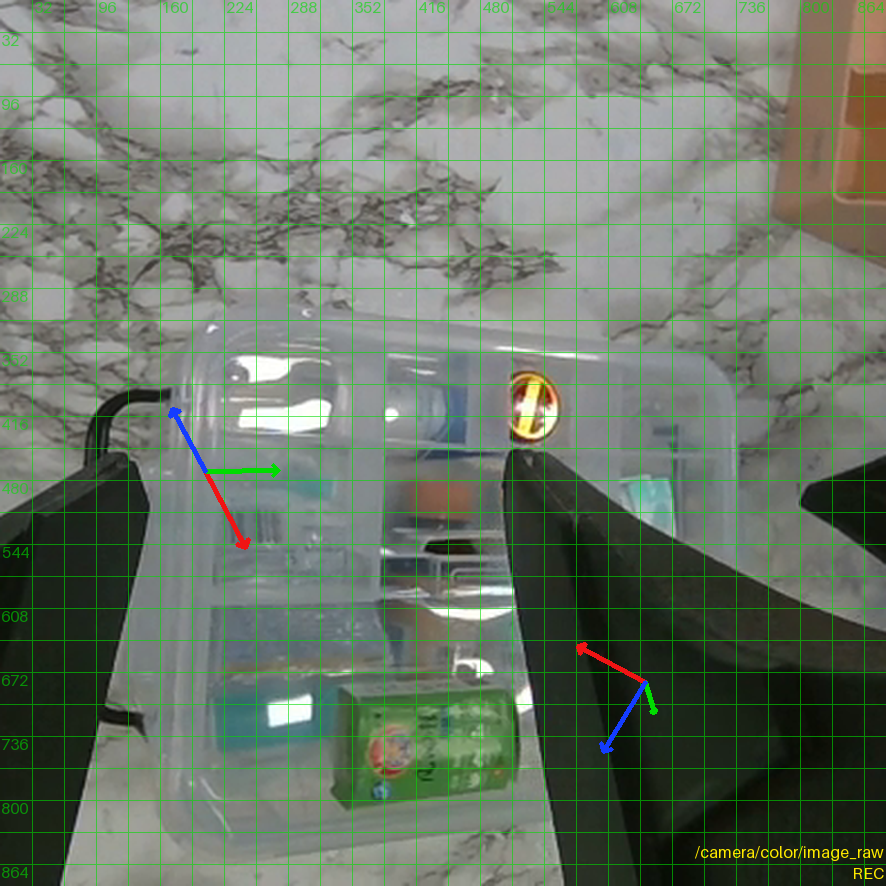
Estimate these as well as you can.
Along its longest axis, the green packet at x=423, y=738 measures 6.0 centimeters.
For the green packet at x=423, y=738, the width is 3.4 centimeters.
